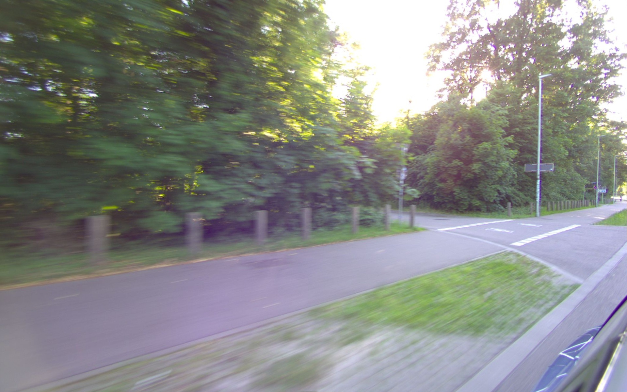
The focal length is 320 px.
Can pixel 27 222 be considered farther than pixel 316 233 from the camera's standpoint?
No

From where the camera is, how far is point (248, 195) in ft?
25.9

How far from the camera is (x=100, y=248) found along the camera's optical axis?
6461 mm

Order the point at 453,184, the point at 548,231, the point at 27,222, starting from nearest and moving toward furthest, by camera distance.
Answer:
the point at 27,222
the point at 548,231
the point at 453,184

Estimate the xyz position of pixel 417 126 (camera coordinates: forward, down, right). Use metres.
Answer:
(27.01, -5.25, 9.03)

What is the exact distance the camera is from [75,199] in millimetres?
5766

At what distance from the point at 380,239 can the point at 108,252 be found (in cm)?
657

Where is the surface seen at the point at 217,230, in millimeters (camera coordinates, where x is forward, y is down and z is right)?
(8750, 989, -2464)

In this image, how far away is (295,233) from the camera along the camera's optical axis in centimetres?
942

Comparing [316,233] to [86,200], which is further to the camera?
[316,233]

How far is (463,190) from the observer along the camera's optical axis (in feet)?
64.2

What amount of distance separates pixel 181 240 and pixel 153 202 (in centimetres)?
101

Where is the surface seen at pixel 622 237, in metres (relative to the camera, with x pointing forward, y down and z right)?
(11.18, 1.51, 10.80)

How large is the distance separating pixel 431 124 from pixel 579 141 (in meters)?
13.8

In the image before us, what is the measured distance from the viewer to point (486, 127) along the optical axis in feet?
61.8

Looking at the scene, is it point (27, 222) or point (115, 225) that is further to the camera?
point (115, 225)

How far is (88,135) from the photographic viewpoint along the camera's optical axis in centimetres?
601

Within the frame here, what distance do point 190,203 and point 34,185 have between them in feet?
8.40

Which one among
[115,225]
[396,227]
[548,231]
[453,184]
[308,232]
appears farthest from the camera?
[453,184]

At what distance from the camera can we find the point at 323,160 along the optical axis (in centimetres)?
955

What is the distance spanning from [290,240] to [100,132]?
4.76m

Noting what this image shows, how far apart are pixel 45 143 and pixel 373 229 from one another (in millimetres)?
8596

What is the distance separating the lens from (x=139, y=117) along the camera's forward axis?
230 inches
